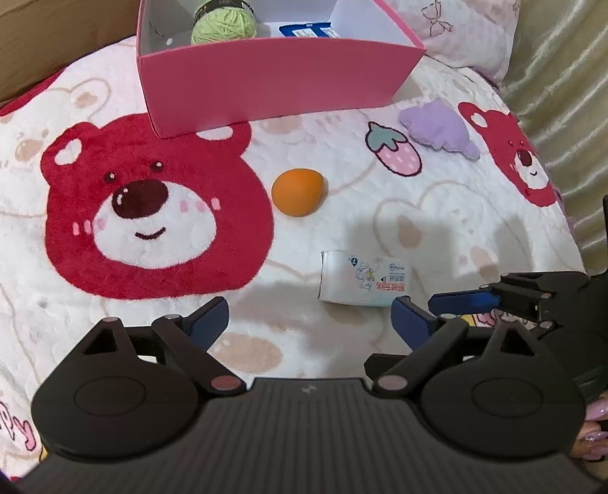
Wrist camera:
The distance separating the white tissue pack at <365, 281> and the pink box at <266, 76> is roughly 19.7 centimetres.
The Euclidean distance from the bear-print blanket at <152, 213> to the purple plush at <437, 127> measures 32.5 centimetres.
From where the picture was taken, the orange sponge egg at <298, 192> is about 23.2 centimetres away.
